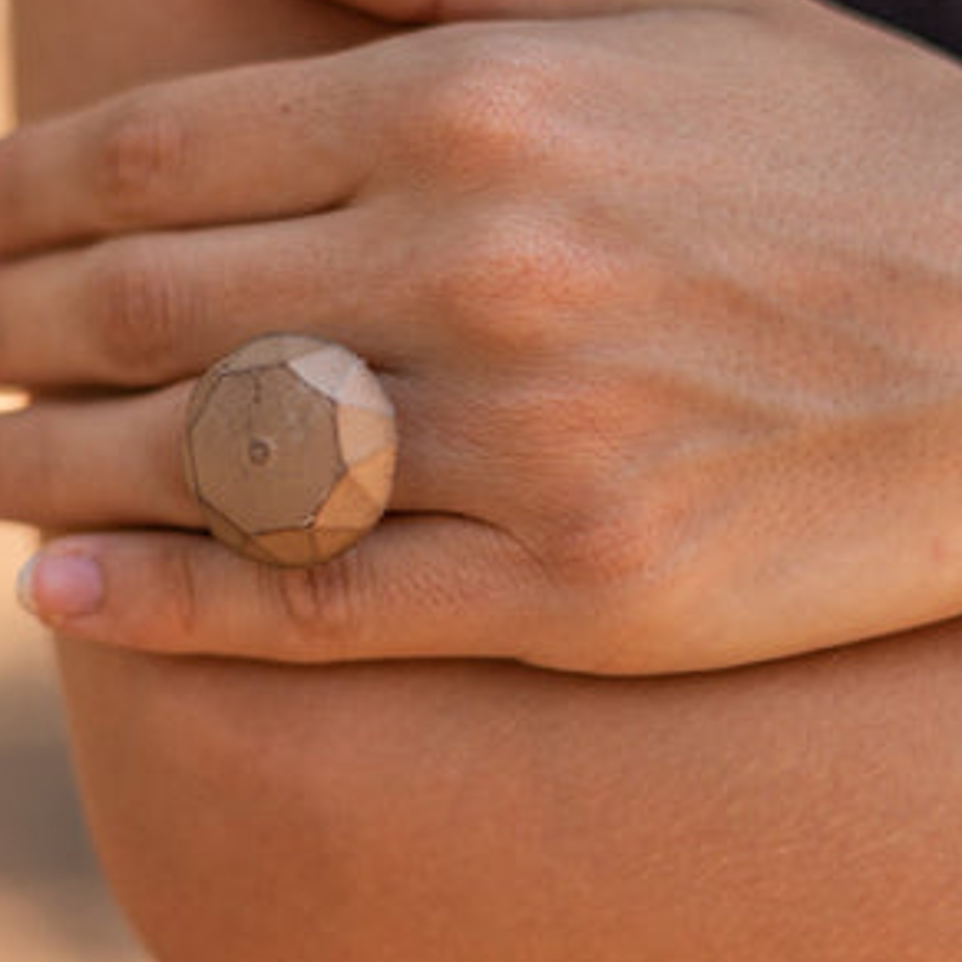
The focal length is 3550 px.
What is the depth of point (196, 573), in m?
0.548
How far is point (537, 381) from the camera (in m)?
0.531
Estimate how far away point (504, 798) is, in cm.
53.5
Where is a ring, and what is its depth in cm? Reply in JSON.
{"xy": [289, 447], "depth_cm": 52.0}
